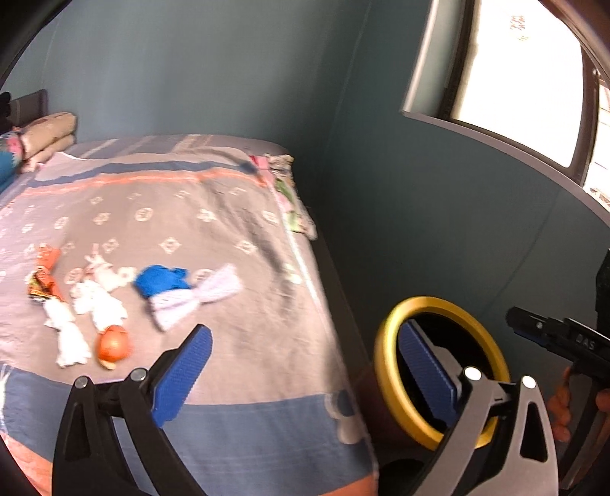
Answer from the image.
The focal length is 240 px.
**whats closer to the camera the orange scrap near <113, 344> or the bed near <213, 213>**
The orange scrap

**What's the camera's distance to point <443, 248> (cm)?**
56.6 cm

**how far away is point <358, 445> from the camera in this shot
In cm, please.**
21.6 cm

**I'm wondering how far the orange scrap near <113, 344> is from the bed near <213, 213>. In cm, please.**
37.7 cm

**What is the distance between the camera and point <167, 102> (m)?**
1.138 m

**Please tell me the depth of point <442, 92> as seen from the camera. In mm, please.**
664 mm

